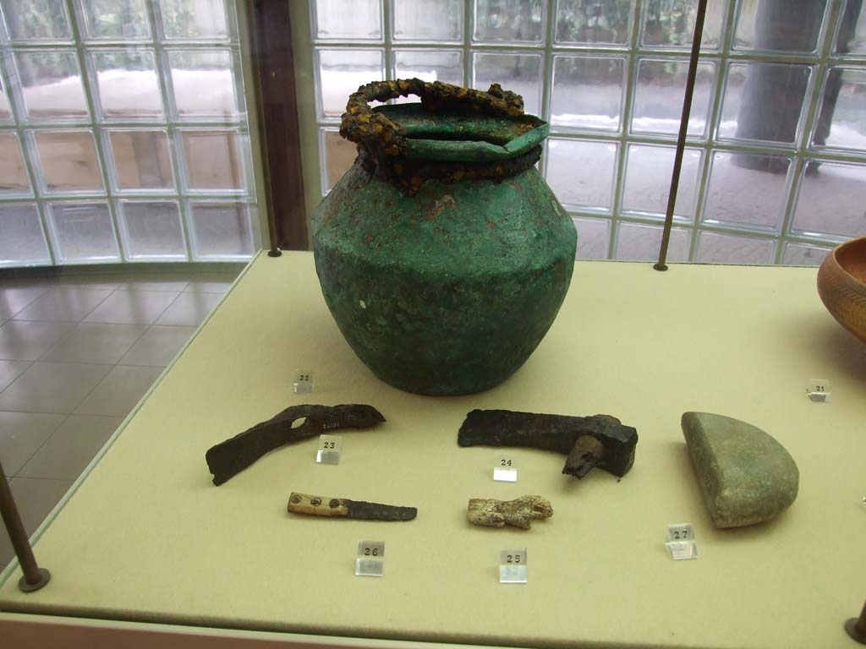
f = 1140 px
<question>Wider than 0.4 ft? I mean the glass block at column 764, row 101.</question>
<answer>Yes</answer>
